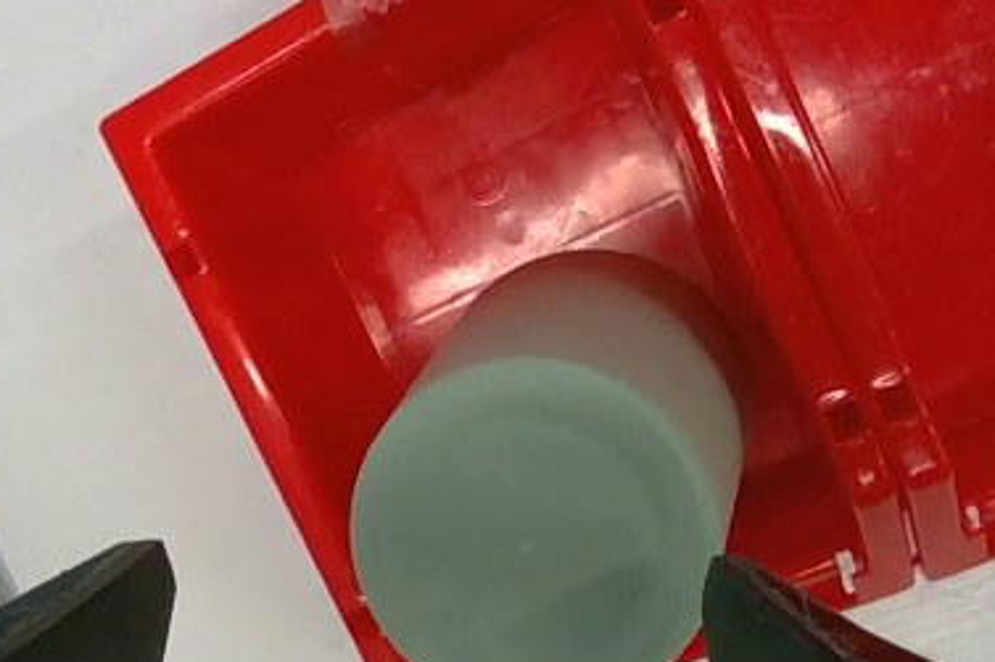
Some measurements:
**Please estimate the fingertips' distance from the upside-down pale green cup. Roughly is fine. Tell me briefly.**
approx 3 centimetres

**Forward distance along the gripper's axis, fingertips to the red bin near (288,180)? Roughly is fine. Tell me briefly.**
15 centimetres forward.

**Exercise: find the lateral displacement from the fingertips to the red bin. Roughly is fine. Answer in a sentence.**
It comes to 5 centimetres left.

